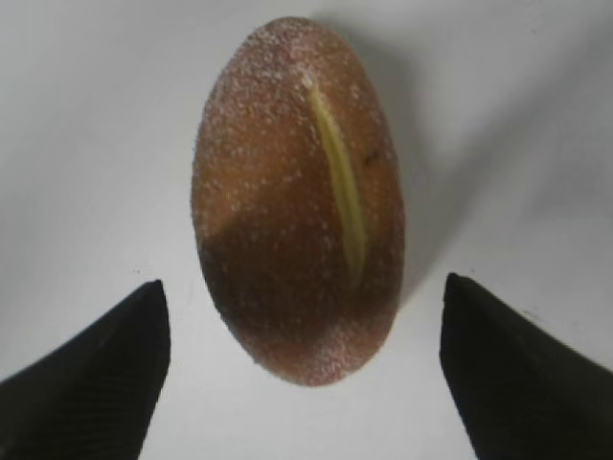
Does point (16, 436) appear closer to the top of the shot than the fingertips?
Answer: No.
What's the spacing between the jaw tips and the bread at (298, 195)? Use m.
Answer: Estimated at 0.030 m.
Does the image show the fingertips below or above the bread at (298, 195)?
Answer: In the image, the fingertips are below the bread at (298, 195).
